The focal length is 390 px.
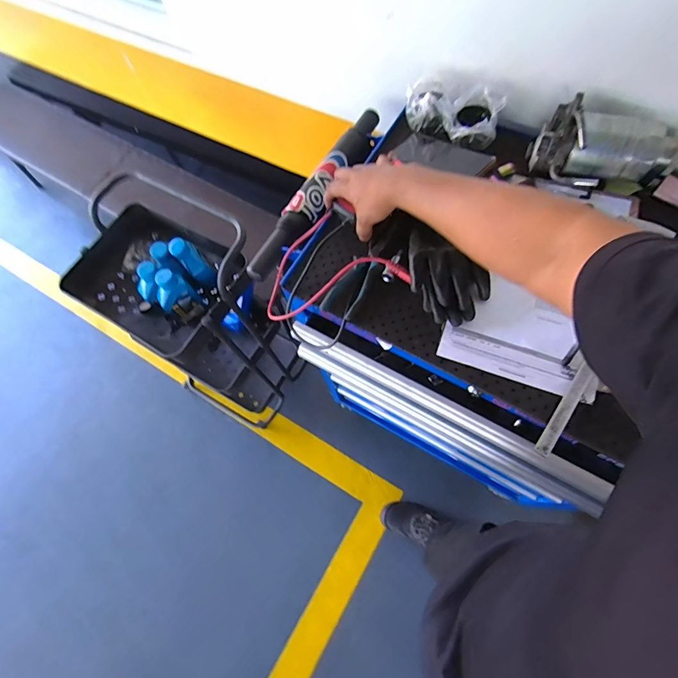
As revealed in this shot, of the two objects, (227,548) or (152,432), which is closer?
(227,548)

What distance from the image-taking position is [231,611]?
4.218 ft

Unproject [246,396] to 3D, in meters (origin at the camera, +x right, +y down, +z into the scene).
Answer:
(-0.330, 0.207, 1.396)

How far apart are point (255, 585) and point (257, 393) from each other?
0.635 metres

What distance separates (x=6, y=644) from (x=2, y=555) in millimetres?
271

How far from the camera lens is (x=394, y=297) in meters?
0.599

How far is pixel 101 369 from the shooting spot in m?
1.615

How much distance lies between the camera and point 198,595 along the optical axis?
1300 millimetres

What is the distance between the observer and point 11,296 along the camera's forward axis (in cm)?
172.2

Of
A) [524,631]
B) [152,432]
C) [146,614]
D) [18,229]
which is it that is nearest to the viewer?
[524,631]

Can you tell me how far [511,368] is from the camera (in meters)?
0.540

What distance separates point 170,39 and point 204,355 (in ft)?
2.704

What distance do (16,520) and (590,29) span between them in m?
2.033

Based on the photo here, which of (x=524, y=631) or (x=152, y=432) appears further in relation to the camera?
(x=152, y=432)

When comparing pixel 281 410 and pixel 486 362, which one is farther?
pixel 281 410

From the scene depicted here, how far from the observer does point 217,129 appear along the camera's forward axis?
1229 millimetres

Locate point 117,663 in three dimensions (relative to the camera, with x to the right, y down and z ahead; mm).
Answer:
(-684, 1002, 1209)

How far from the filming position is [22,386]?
62.45 inches

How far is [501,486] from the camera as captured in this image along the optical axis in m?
1.137

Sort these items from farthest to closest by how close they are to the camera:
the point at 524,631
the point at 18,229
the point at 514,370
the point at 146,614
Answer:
the point at 18,229 → the point at 146,614 → the point at 514,370 → the point at 524,631

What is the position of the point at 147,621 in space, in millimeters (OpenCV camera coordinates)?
(-615, 908, 1260)

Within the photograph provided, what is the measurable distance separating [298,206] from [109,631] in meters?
1.446

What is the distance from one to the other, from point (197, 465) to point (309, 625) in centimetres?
65.3
